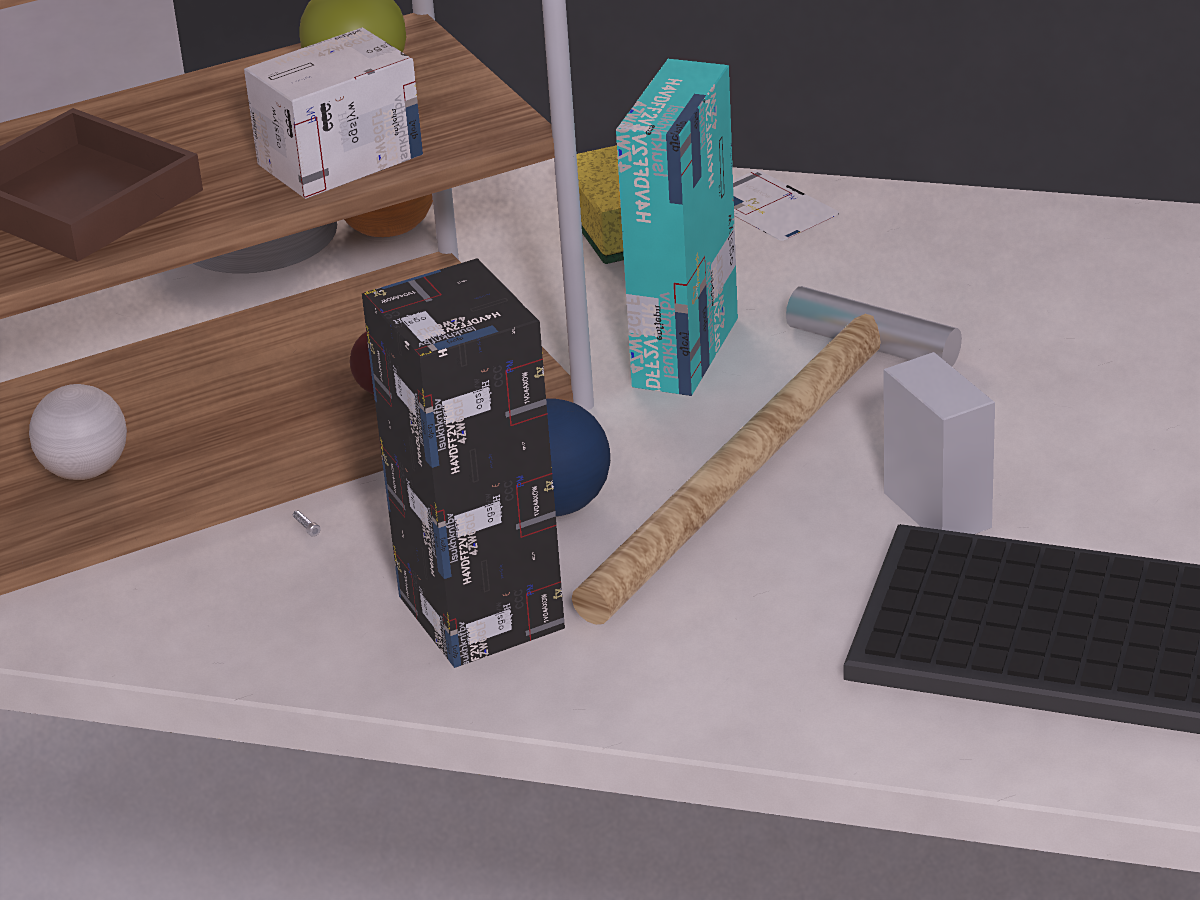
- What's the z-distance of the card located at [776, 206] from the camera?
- 1.91 metres.
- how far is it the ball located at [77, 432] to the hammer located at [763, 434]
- 0.40 metres.
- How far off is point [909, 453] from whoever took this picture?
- 1.58 metres.
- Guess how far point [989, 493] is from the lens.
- 1.58 metres.
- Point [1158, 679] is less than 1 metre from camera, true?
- No.
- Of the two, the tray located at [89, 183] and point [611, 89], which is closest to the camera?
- The tray located at [89, 183].
